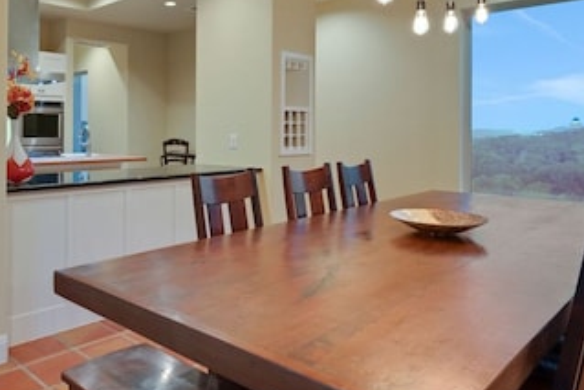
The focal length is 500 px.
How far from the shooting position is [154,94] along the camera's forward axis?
7.81 m

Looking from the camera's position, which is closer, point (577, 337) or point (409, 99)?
point (577, 337)

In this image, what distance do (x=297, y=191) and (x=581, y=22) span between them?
3.12 m

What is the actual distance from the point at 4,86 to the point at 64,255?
1.04m

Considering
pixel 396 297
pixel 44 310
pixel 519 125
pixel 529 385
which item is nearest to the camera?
pixel 396 297

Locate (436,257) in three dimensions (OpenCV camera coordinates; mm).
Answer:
(470, 197, 1866)

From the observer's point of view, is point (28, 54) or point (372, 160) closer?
point (28, 54)

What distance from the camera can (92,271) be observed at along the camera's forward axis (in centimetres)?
146

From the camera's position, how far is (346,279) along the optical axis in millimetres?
1548

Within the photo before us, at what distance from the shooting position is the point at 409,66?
195 inches

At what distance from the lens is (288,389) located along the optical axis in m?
0.98

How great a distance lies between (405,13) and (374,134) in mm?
1204

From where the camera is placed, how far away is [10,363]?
2.48m

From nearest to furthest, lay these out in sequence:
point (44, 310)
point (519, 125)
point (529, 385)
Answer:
point (529, 385), point (44, 310), point (519, 125)

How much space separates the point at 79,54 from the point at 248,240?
7779 millimetres

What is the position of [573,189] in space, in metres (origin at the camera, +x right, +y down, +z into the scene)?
(2.18, -0.09, 4.49)

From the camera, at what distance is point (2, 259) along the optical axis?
7.86 feet

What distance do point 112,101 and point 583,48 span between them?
20.6 feet

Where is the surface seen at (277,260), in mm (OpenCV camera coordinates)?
(-61, 208, 1708)

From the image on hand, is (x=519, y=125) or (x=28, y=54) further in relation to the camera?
(x=519, y=125)

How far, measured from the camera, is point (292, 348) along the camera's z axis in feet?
3.48

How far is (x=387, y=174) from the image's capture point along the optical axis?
205 inches

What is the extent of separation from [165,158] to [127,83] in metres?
1.35
